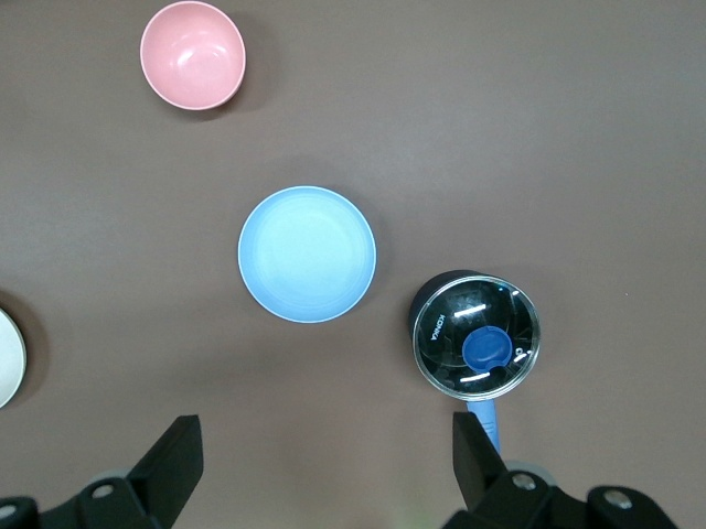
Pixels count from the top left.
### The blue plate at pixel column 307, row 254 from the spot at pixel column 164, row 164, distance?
0.246 m

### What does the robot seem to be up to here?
Possibly handling kitchenware

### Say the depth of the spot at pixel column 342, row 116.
0.612 m

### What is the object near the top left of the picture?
It is a pink bowl.

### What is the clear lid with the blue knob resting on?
The lid is on a dark pot with a blue handle.

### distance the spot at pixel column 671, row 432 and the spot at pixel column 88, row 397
0.920 m

